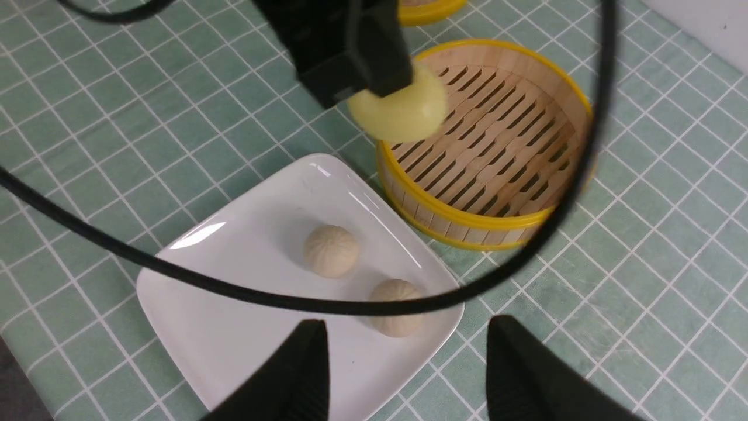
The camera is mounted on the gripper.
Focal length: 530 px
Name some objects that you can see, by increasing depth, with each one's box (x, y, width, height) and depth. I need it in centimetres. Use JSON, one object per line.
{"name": "beige round bun", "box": [370, 279, 53, 59], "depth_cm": 47.9}
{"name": "beige round bun", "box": [303, 225, 57, 53], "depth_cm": 49.3}
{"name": "white plastic tray", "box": [137, 154, 326, 267], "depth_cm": 53.3}
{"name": "bamboo steamer basket", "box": [377, 39, 214, 211], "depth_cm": 57.3}

